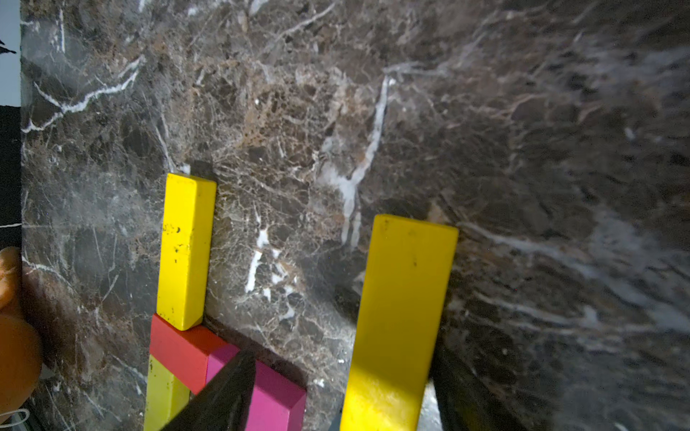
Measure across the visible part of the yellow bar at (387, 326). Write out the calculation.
Real span: about 2.9 cm
Edge pixels: (357, 321), (436, 336)
Span in pixels = sqrt((436 - 357)^2 + (336 - 321)^2) = 80 px
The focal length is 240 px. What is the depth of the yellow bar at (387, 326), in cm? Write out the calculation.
Depth = focal length * real span / span in pixels = 240 * 2.9 / 80 = 8.7 cm
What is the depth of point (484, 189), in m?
0.089
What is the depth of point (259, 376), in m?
0.131
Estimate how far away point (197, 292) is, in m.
0.155
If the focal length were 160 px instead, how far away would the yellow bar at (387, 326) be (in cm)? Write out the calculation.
Depth = focal length * real span / span in pixels = 160 * 2.9 / 80 = 5.8 cm
